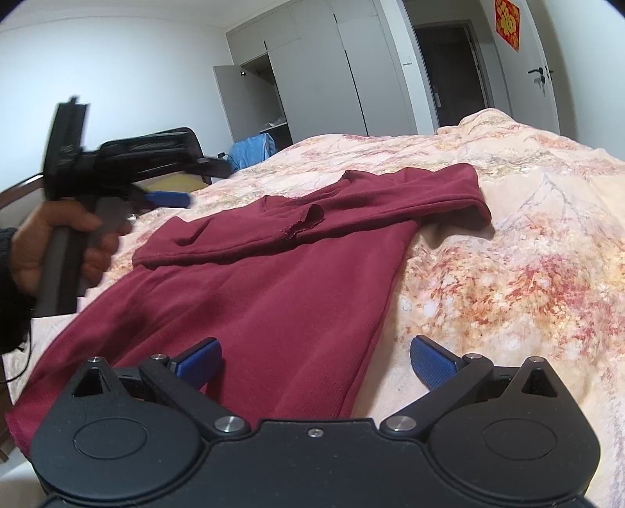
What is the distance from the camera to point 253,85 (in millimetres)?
3028

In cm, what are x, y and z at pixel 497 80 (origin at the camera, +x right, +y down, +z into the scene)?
(241.0, -250.1, 269.9)

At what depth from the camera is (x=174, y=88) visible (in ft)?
6.926

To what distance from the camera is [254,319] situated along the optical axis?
186 mm

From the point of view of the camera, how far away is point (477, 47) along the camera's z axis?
2.693 metres

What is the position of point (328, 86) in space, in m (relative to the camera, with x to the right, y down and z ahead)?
(0.123, -1.848, 2.550)

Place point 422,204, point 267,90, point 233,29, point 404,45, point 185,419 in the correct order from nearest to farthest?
point 185,419, point 422,204, point 404,45, point 233,29, point 267,90

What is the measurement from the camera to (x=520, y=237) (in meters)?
0.196

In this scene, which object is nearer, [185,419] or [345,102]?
[185,419]

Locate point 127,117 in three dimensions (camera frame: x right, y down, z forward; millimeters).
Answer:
(-1515, -1214, 1743)

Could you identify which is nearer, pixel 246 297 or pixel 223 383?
pixel 223 383

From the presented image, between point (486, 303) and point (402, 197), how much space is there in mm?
181

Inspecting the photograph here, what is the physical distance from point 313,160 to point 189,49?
7.816 feet

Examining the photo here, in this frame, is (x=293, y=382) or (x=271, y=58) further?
(x=271, y=58)

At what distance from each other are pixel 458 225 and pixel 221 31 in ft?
12.569

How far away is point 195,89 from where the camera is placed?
91.94 inches

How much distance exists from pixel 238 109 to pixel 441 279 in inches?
132.27

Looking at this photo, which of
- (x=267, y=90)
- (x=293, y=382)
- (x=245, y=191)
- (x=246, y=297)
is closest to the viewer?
(x=293, y=382)

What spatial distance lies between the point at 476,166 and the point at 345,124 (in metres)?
2.616

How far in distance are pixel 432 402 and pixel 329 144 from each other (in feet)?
5.406

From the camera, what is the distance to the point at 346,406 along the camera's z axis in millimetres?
118

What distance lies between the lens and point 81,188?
17.7 centimetres

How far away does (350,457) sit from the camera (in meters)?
0.047
